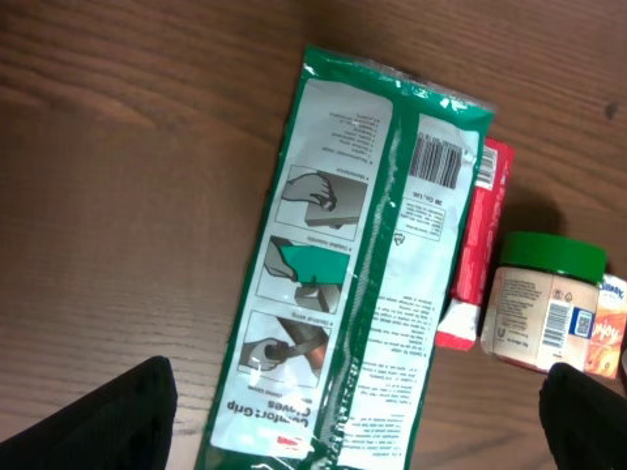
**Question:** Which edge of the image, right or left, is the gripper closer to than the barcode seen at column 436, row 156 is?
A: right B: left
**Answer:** B

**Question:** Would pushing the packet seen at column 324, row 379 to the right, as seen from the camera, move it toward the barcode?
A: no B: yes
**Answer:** B

